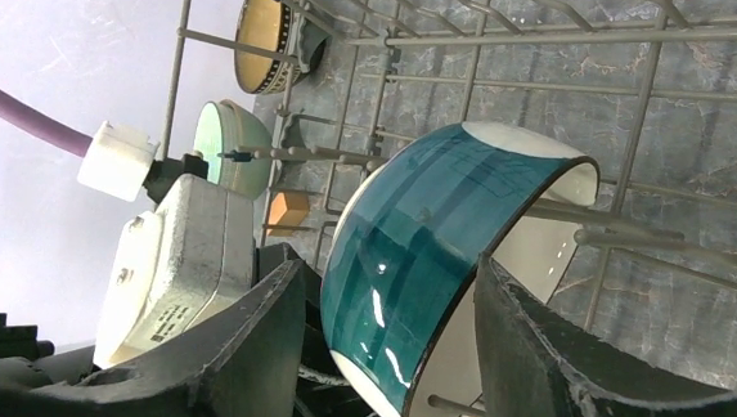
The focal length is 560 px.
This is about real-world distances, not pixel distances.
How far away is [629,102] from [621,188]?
4.3cm

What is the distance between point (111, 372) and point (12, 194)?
67.8cm

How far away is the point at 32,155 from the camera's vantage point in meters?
0.64

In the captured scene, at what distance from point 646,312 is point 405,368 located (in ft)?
0.51

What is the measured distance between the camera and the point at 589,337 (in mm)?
91

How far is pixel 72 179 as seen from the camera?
0.67 m

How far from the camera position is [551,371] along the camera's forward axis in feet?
0.25

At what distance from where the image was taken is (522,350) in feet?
0.29

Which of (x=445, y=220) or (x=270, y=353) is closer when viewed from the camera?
(x=270, y=353)

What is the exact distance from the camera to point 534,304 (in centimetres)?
10.7

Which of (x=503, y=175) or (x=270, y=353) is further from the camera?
(x=503, y=175)

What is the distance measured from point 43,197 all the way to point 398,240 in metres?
0.64

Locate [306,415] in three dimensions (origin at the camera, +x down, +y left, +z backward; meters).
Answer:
(0.074, 0.022, -0.201)

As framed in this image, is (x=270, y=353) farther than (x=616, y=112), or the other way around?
(x=616, y=112)

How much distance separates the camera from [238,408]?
83 millimetres

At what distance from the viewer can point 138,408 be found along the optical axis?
2.04 inches

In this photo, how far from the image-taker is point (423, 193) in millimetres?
152

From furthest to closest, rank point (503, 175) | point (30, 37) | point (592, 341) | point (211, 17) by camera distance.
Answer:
point (211, 17), point (30, 37), point (503, 175), point (592, 341)

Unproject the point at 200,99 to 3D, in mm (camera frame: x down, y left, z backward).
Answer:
(-139, 214, -718)

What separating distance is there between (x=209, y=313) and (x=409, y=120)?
0.906 feet

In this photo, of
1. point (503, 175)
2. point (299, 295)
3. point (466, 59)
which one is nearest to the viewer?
point (299, 295)

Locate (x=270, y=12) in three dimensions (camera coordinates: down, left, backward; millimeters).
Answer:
(-181, 89, -516)

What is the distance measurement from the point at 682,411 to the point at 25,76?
710mm
